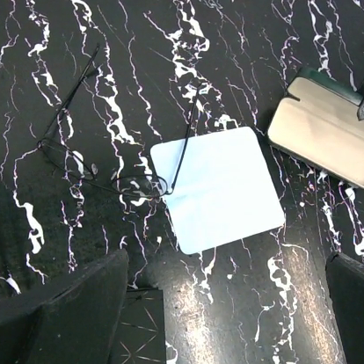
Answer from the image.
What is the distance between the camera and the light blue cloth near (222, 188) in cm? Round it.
42 cm
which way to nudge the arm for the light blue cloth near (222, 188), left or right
left
